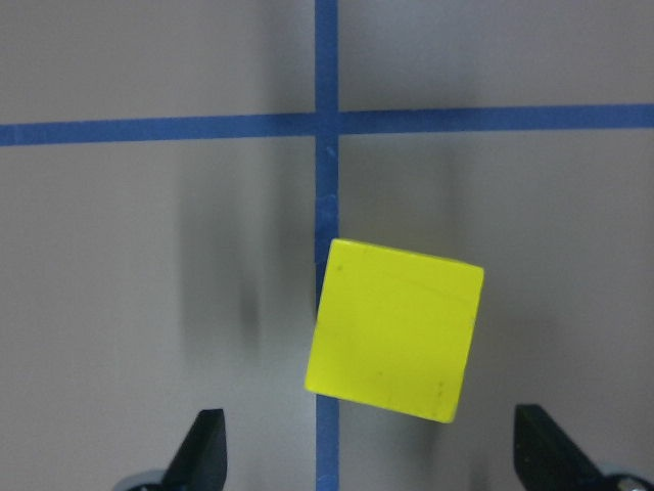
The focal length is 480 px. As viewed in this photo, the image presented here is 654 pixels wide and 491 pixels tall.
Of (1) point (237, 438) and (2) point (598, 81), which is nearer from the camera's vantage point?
(2) point (598, 81)

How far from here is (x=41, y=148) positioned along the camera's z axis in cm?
20.7

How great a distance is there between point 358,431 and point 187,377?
78mm

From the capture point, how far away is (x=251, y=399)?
0.208 meters

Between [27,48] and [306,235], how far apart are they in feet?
0.475

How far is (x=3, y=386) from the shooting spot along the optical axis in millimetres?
217

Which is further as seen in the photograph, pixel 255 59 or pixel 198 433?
pixel 255 59

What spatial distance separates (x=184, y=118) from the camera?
0.200 meters

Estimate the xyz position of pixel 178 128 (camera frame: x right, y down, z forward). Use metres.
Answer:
(-0.066, -0.049, 0.201)

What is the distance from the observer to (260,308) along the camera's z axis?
0.671ft

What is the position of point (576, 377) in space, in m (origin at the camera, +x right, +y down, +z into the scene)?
(0.099, 0.055, 0.195)

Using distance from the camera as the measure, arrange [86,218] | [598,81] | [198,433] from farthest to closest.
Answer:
1. [86,218]
2. [598,81]
3. [198,433]

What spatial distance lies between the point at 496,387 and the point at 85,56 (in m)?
0.222

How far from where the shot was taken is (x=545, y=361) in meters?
0.196

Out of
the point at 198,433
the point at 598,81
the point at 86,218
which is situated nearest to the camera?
the point at 198,433

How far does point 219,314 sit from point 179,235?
38mm

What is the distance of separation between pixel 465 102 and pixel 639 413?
14.5 cm

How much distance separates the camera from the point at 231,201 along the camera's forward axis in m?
0.202

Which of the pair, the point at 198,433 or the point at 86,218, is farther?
the point at 86,218

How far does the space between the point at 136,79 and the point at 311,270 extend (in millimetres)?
109

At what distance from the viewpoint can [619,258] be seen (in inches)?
7.51

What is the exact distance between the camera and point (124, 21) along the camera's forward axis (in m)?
0.200

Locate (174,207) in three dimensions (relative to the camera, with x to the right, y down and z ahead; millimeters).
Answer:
(-69, -16, 204)
